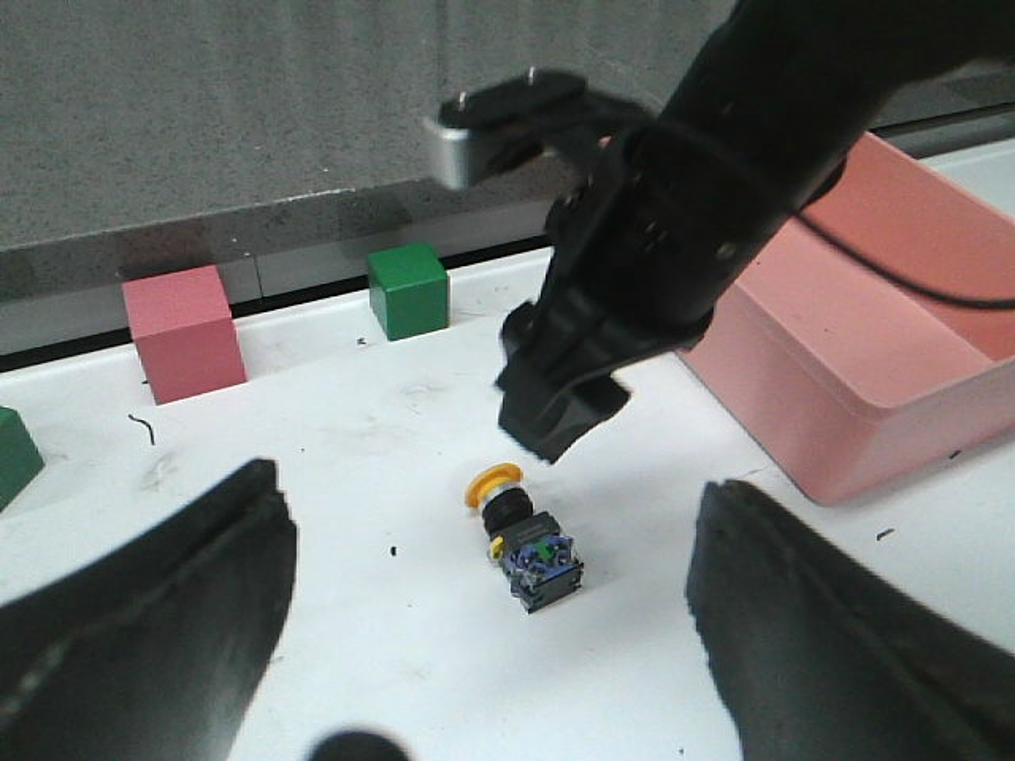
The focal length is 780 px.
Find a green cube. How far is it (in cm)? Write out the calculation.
Position in the image: (406, 273)
Endpoints: (400, 248), (418, 333)
Size in the image = √((418 - 400)² + (333 - 248)²) = 87 px
Real size ≈ 6.4 cm
Distance from the camera = focal length · real size / size in the image = 780 · 6.4 / 87 = 57.4 cm
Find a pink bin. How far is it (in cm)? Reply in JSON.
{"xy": [854, 347], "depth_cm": 58.9}
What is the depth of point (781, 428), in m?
0.483
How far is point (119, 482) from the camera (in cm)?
46.5
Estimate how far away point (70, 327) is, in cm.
53.4
